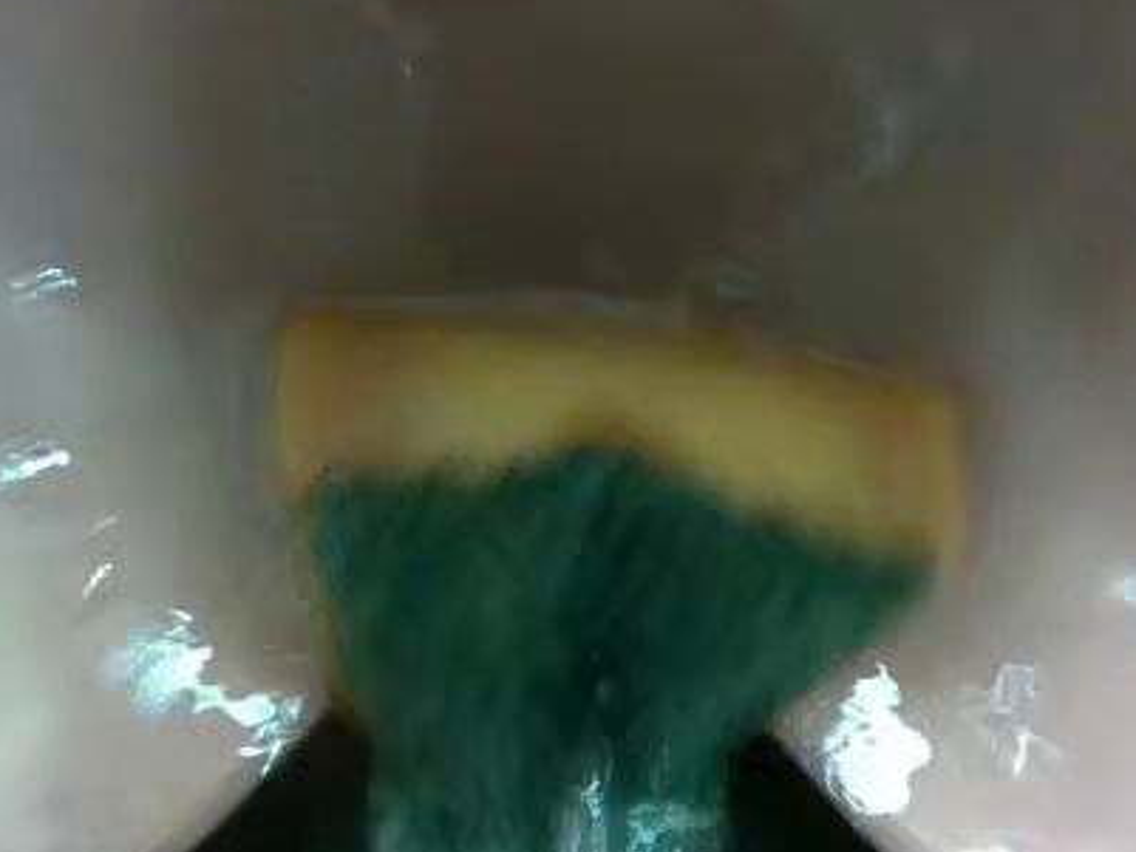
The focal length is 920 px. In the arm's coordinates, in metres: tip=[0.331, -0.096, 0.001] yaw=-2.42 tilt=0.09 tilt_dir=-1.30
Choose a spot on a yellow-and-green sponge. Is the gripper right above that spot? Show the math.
Yellow-and-green sponge: at (607, 587)
Going straight down, the gripper lands at: (534, 711)
Error right in the image ≈ 0.006 m
Error up in the image ≈ 0.022 m
Image right, in the arm's axes = (cos(yaw), sin(yaw)) = (cos(-2.42), sin(-2.42)) = (-0.751, -0.661)
Image up, in the arm's axes = (-sin(yaw), cos(yaw)) = (0.661, -0.751)
Move = error right × image right + error up × image up = 0.006 × (-0.751, -0.661) + 0.022 × (0.661, -0.751) = (0.010, -0.020) m
New position = tip + move = (0.331, -0.096) + (0.010, -0.020) = (0.341, -0.116) m
Distance to move = √(0.010² + (-0.020)²) = 0.022 m
Lined up (within 0.02 m)? 0.022 ≥ 0.02, so no
